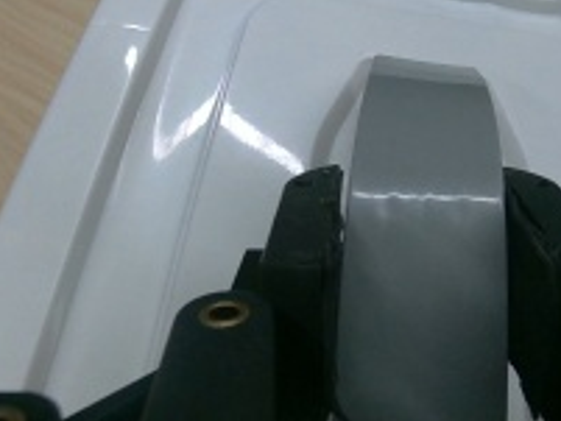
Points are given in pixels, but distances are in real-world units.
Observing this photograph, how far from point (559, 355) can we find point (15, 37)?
318mm

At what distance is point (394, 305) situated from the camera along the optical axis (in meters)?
0.085

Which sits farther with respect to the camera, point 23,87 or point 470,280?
point 23,87

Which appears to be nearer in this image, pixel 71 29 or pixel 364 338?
pixel 364 338

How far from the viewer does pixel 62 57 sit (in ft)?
1.042

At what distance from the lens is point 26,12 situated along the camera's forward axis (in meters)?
0.330

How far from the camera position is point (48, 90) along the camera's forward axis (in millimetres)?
308

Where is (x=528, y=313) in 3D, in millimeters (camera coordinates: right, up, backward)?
(34, -14, -80)

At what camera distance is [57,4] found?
334 millimetres

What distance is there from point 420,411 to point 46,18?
0.311 m

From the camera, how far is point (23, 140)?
0.294m

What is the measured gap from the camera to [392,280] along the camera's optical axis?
0.086 metres

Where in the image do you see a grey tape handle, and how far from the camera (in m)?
(422,260), 0.086 m

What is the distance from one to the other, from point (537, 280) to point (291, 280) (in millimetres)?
32

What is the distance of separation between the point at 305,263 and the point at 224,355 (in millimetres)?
15

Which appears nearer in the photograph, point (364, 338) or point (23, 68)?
point (364, 338)

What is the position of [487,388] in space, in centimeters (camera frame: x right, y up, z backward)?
(2.8, -2.5, -8.2)

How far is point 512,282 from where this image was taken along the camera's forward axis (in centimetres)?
8.5
